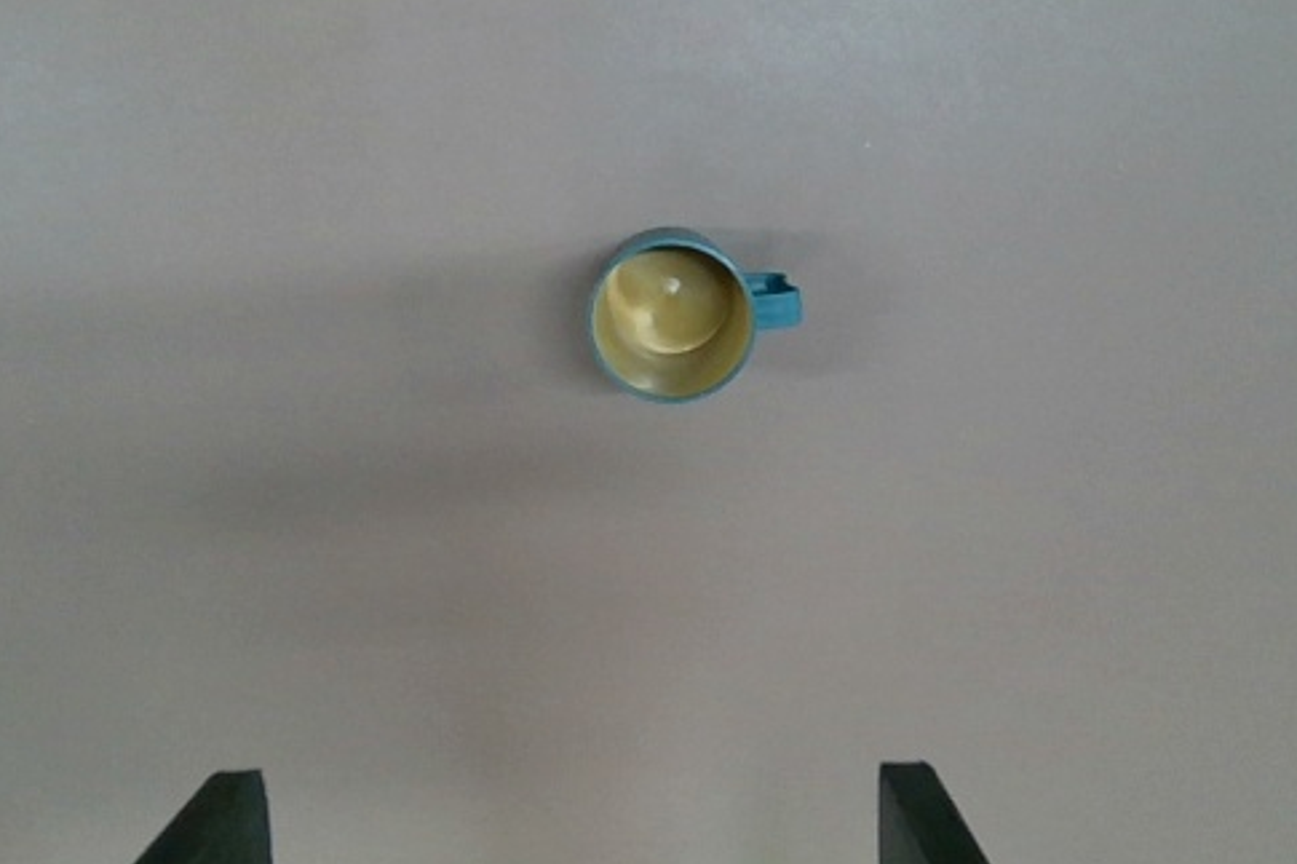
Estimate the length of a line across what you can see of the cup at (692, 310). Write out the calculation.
Physical size ≈ 8.8 cm
Edge pixels: (650, 396), (722, 252)
Apparent size = sqrt((722 - 650)^2 + (396 - 252)^2) = 161 px
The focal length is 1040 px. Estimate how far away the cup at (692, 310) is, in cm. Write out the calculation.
Distance = focal length * physical size / apparent size = 1040 * 8.8 / 161 = 56.8 cm
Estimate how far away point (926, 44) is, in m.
0.555
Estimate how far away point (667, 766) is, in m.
0.676
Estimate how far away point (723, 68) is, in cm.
56.2
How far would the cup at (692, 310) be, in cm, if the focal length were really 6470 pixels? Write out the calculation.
Distance = focal length * physical size / apparent size = 6470 * 8.8 / 161 = 353.6 cm
